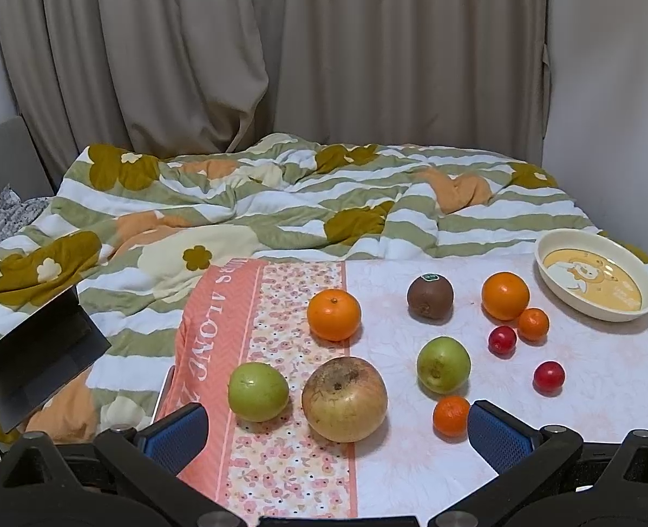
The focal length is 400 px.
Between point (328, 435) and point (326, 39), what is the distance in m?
1.462

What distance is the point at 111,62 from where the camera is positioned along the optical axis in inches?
48.41

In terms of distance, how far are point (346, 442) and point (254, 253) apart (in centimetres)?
64.7

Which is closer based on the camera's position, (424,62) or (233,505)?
(233,505)

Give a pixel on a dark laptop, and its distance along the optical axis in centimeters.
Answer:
(35,353), 69.0 centimeters

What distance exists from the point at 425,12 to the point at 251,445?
154.4 centimetres

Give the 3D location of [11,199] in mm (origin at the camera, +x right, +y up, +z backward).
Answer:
(-1151, 280, -1153)

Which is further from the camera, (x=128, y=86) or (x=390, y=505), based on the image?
(x=128, y=86)

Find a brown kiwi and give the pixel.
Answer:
[429,296]

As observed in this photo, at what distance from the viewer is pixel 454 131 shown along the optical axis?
5.225ft

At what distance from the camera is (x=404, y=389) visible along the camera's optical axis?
0.373 meters

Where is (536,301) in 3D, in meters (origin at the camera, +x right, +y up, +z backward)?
(0.273, -0.043, -0.468)

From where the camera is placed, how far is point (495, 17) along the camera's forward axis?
50.24 inches

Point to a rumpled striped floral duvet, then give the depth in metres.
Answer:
(284, 207), 1.057 metres

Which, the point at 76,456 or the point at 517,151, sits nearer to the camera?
the point at 76,456

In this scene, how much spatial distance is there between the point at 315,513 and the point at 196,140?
1.444 metres

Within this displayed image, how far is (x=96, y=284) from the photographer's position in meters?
0.853

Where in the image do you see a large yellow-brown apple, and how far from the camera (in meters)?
(344, 399), 0.299 meters

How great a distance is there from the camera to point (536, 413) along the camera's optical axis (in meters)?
0.333

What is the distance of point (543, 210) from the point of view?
102.0 centimetres

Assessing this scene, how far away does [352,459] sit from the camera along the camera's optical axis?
0.315 m
